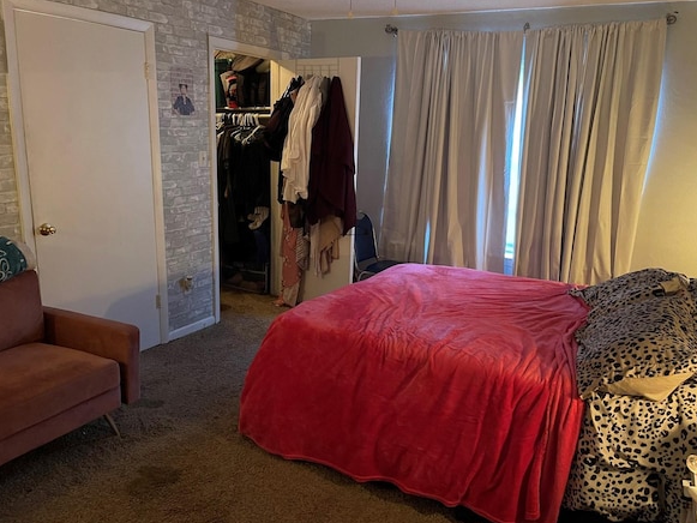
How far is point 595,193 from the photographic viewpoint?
3817 mm

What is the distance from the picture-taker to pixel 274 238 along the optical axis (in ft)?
15.8

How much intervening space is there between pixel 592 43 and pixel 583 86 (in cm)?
28

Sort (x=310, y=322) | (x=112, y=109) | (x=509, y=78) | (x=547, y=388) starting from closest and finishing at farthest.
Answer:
(x=547, y=388)
(x=310, y=322)
(x=112, y=109)
(x=509, y=78)

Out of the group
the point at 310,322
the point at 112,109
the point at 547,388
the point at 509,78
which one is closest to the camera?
the point at 547,388

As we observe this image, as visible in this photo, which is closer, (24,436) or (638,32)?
(24,436)

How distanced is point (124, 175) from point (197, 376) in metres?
1.30

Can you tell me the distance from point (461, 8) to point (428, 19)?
323 millimetres

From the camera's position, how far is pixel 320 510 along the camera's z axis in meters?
2.18

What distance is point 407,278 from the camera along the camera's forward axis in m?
3.21

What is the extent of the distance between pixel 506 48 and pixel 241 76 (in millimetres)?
2311

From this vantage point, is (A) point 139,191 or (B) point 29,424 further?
(A) point 139,191

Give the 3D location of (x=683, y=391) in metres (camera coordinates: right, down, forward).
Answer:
(1.11, 0.43, 1.82)

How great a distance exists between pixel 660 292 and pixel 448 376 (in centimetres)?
101

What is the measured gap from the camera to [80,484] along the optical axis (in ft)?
7.65

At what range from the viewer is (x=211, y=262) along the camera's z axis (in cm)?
414

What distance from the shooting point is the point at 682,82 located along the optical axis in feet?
11.7

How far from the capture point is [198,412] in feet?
9.62

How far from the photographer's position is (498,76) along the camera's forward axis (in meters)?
4.03

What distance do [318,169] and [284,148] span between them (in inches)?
11.7

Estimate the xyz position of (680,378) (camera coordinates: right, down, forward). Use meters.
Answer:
(1.08, 0.38, 1.77)

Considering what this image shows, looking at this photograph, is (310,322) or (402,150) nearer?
(310,322)

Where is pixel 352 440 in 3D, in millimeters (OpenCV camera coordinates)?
(16, 758, 2334)
